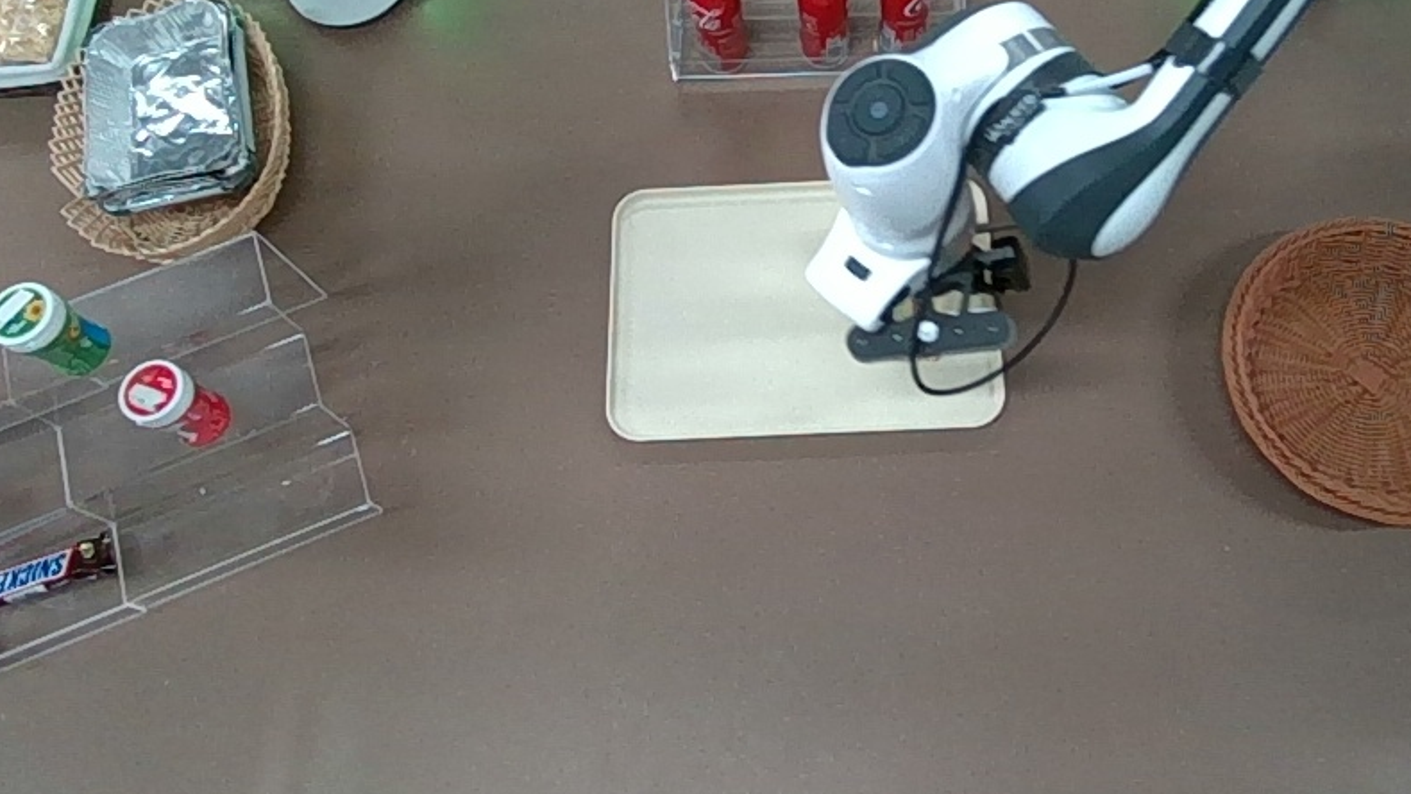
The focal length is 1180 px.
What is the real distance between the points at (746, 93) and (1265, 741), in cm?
78.2
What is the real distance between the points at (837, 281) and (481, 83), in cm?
62.6
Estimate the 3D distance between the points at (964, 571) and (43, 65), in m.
1.066
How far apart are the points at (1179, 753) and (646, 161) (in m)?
0.746
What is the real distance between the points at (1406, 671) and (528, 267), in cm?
87.9
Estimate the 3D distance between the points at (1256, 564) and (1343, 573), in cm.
7.5
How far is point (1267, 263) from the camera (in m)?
1.087
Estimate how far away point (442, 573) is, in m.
1.065
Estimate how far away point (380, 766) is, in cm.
100.3
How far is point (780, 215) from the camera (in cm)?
118.7
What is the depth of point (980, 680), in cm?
101.1
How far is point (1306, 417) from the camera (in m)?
1.061
